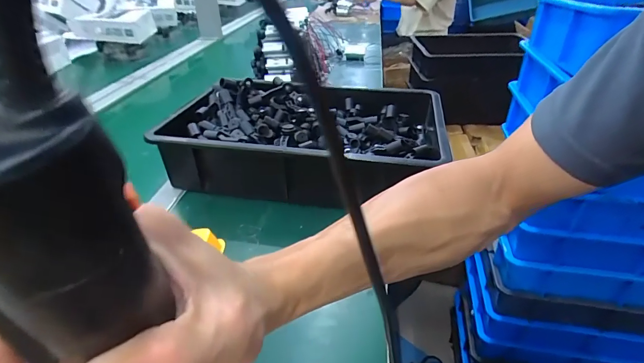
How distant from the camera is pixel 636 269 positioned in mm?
612

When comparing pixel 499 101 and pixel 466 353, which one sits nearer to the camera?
pixel 466 353

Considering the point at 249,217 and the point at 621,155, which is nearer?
the point at 621,155

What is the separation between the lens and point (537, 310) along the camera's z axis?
2.416 feet

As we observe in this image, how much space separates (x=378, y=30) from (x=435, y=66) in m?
0.598

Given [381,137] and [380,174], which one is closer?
[380,174]

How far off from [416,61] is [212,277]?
1297mm

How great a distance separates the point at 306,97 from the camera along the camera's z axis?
64.0 centimetres

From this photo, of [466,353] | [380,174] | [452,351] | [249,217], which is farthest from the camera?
[452,351]

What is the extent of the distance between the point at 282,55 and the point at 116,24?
625 mm

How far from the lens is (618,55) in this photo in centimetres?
22.6

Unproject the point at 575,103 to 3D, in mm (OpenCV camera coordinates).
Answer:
(169, -52, 240)

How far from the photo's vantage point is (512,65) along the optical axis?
1.282 meters

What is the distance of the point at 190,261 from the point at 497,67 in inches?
54.78

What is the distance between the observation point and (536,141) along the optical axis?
0.831 ft

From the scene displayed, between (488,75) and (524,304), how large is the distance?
86.1 centimetres

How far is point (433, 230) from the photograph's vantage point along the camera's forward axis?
0.252 meters

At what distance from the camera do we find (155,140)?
18.94 inches

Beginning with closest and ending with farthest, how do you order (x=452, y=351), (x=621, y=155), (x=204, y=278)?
(x=204, y=278), (x=621, y=155), (x=452, y=351)

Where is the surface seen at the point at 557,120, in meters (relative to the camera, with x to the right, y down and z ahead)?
(0.162, -0.042, 0.246)

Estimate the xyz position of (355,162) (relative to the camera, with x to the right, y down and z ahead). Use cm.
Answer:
(4.1, -2.4, 43.7)

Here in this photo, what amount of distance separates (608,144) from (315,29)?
0.911 meters

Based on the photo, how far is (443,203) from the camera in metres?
0.263
